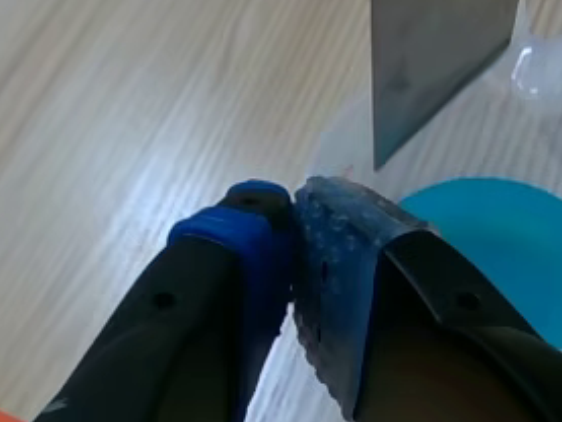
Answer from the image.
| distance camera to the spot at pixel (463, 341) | 8 cm |
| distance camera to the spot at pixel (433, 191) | 27 cm |
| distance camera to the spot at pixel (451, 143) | 26 cm |
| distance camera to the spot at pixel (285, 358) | 28 cm |
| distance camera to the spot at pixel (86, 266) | 31 cm |
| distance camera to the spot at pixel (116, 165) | 34 cm |
